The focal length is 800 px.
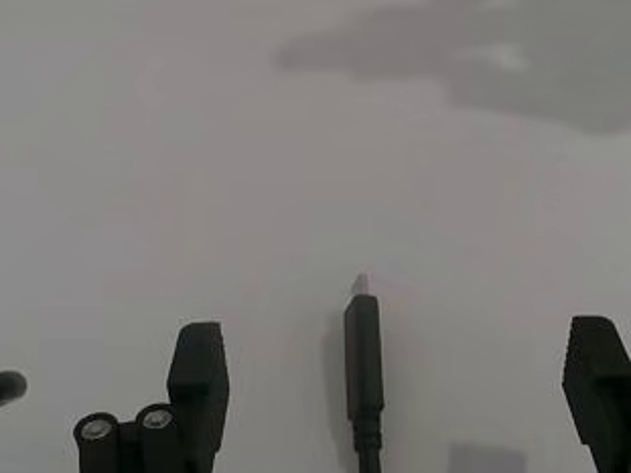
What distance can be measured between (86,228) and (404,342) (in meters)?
0.095

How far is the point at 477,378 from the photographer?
19.0 cm

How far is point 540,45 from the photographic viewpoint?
266mm

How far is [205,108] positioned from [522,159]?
0.099 metres

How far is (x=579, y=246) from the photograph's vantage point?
21.2 centimetres

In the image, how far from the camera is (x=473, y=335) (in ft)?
0.647

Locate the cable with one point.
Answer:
(362,370)

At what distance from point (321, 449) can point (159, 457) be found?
0.160 ft

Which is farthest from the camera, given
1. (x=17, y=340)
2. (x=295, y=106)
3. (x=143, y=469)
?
(x=295, y=106)

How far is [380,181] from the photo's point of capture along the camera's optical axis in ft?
0.761

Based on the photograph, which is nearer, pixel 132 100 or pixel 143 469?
pixel 143 469

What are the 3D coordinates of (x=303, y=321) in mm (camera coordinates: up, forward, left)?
(-22, 203, 3)

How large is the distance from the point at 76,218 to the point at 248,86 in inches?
2.77

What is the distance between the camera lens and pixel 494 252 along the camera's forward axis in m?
0.213

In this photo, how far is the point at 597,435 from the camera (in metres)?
0.150

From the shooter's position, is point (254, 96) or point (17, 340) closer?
point (17, 340)

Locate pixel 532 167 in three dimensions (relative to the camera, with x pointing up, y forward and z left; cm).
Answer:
(2.0, 23.2, -6.4)

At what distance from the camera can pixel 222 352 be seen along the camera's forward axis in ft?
0.554
